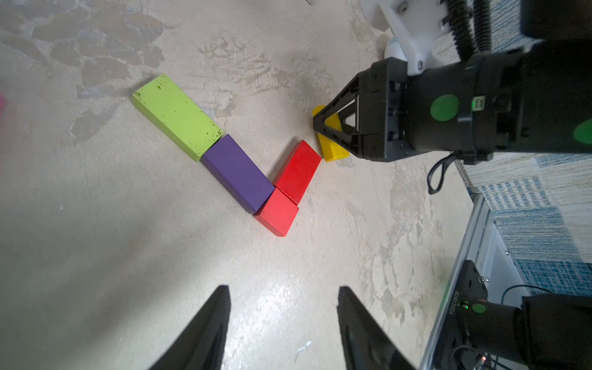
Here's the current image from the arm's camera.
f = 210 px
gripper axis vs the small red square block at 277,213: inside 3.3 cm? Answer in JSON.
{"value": true}
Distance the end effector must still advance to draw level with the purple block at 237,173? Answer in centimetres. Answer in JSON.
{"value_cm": 9.3}
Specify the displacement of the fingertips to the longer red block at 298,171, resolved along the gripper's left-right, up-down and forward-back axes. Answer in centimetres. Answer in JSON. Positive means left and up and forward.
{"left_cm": -1.1, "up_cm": 0.2, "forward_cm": 12.6}
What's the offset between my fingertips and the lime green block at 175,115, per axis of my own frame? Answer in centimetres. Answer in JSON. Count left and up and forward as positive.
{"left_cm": 8.5, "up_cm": 5.8, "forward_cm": 9.9}
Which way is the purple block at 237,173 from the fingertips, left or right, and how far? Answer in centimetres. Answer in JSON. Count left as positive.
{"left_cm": 4.1}
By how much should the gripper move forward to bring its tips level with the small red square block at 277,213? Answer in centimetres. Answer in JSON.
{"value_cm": 8.8}
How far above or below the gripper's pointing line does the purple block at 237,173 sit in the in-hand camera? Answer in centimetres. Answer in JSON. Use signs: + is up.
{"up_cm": 1.5}
